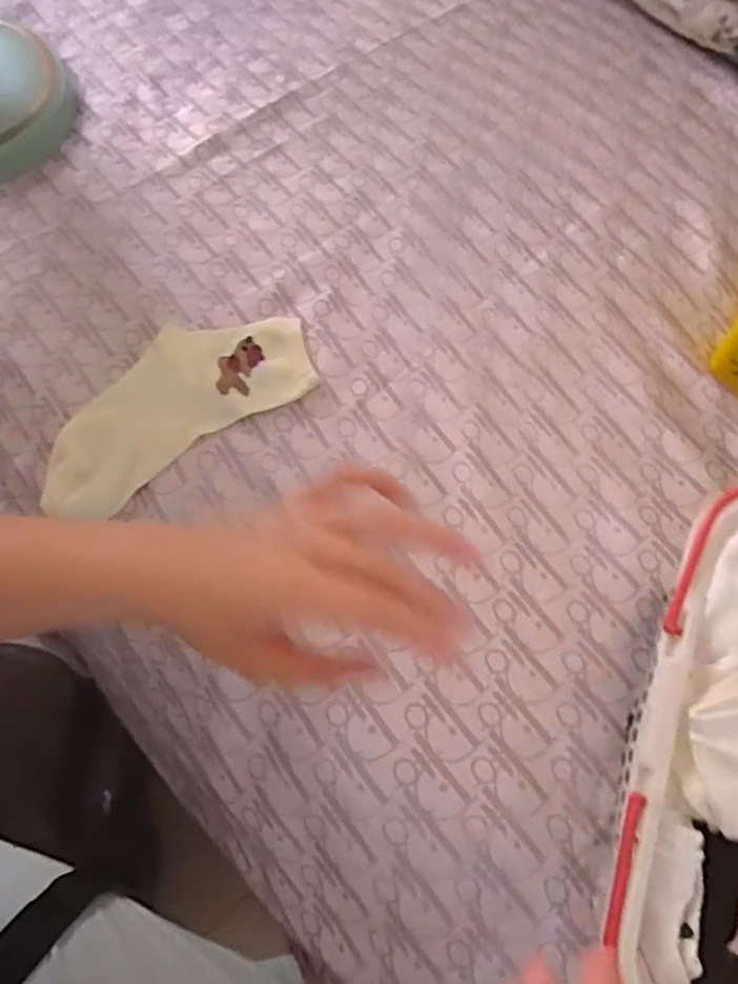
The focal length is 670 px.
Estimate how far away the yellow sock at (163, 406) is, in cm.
50.3
